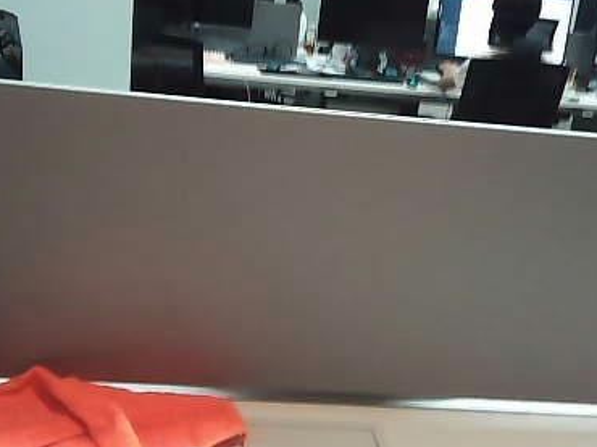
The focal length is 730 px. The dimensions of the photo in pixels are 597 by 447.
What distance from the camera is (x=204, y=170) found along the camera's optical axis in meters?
0.722

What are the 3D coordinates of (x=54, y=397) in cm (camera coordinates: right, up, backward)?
(-25.5, -18.1, -77.0)

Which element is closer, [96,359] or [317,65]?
[96,359]

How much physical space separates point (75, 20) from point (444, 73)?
229.7 centimetres

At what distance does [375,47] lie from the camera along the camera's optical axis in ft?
13.352

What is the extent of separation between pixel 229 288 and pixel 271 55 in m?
3.568

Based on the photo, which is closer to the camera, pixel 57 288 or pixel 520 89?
pixel 57 288

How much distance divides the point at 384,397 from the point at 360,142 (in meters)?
0.335

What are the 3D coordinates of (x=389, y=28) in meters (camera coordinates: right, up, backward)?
(0.507, 1.087, -4.042)

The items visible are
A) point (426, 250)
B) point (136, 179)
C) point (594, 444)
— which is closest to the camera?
point (136, 179)

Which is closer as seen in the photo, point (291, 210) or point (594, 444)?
point (291, 210)

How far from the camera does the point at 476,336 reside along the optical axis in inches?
32.66

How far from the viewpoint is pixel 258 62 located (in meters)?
4.141

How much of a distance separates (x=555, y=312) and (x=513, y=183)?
0.545 ft

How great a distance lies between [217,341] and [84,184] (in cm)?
22.3

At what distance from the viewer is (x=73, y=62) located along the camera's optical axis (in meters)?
2.242

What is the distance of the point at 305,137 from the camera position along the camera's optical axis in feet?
2.361

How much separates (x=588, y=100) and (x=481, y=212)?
11.210 feet

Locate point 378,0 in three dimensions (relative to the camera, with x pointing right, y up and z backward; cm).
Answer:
(44.1, 123.1, -400.8)

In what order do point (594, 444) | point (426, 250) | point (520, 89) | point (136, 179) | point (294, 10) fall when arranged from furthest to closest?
point (294, 10)
point (520, 89)
point (594, 444)
point (426, 250)
point (136, 179)

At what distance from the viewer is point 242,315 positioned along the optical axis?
79.1 centimetres

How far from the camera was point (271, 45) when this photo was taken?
4.176 m

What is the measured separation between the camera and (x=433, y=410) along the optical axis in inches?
34.53
